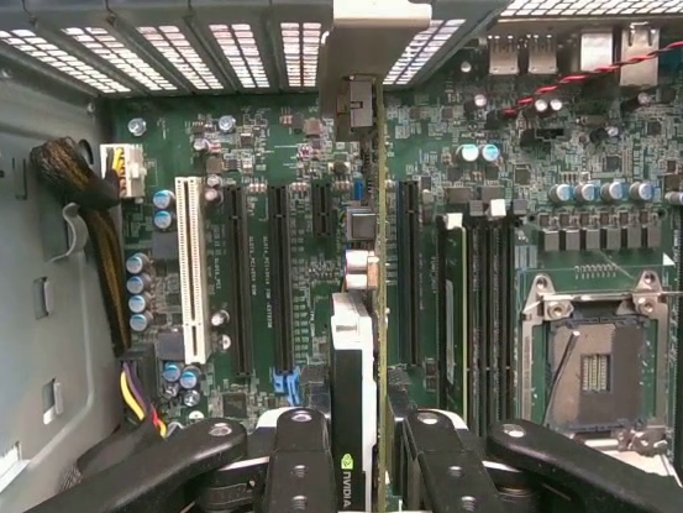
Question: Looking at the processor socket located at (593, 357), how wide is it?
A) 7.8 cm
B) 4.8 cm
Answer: A)

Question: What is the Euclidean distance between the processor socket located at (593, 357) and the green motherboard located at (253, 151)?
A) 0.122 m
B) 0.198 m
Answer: B)

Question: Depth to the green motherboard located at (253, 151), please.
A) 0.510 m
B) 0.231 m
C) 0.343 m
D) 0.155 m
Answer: B)

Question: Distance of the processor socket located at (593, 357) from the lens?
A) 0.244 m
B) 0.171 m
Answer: A)

